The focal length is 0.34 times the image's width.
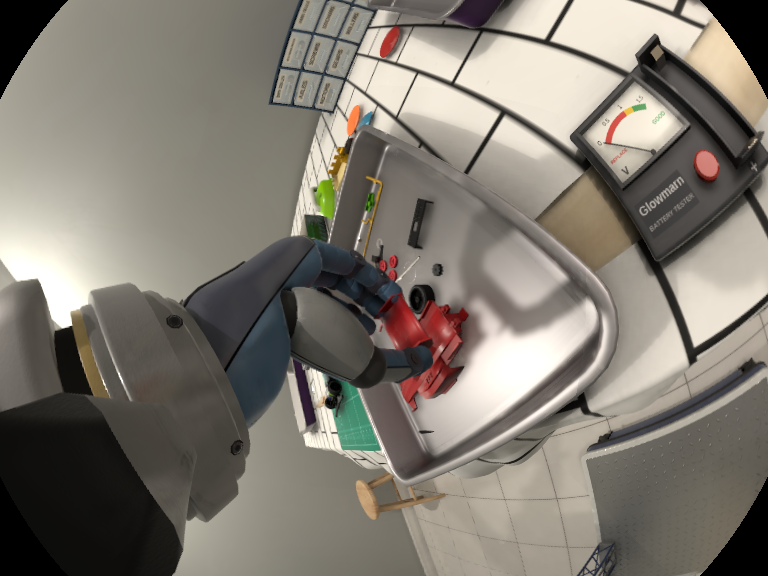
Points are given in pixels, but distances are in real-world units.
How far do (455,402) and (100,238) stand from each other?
1321 mm

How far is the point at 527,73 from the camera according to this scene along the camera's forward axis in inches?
4.23

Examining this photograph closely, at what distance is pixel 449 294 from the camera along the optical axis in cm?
19.1

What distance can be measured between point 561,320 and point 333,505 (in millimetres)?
2036

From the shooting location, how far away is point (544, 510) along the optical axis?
0.649 metres

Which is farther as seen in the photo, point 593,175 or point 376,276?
point 376,276

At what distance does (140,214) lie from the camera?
0.621 m

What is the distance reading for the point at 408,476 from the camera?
0.183 m

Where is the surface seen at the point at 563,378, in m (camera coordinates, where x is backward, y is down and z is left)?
(-0.090, 0.040, -0.080)

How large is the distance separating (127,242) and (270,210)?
0.672m

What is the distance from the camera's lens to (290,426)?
1604 mm

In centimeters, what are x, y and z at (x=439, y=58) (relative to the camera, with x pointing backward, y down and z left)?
(-17.6, -22.3, -5.4)

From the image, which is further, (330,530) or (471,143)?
(330,530)

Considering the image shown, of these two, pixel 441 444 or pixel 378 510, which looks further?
pixel 378 510

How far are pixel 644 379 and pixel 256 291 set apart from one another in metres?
0.161

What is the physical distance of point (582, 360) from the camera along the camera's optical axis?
0.084 m

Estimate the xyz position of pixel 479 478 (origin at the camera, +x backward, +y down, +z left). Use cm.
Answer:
(-100.9, 97.9, -49.1)

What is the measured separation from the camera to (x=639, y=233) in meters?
0.074

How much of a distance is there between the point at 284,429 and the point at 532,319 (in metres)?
1.933

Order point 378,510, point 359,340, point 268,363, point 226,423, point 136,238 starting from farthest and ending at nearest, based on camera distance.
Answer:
1. point 378,510
2. point 136,238
3. point 359,340
4. point 268,363
5. point 226,423

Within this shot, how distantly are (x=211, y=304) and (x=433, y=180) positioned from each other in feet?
0.635

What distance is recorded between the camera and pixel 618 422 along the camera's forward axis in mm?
498

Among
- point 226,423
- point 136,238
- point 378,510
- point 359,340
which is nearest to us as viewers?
point 226,423
